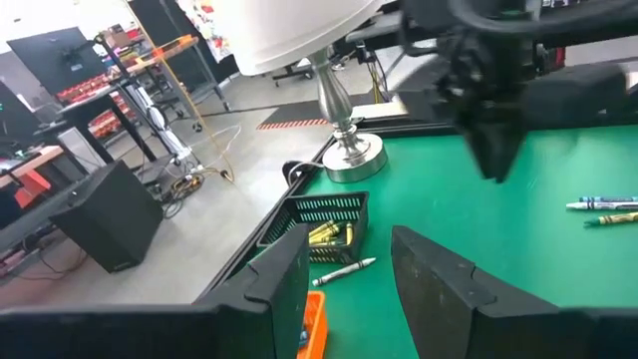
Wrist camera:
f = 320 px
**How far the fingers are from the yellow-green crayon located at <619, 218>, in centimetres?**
Around 41.2 centimetres to the yellow-green crayon located at <619, 218>.

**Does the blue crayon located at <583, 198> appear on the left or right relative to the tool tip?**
right

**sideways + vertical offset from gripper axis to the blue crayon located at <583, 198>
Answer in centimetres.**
The in-plane displacement from the gripper axis to the blue crayon located at <583, 198> amounts to 31.5 centimetres to the right and 10.0 centimetres down.

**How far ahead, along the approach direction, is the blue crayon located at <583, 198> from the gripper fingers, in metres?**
Close to 0.272 metres.

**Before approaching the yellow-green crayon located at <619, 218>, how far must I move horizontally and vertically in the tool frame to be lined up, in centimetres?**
The in-plane displacement from the gripper axis to the yellow-green crayon located at <619, 218> amounts to 32.5 centimetres to the right and 10.6 centimetres down.

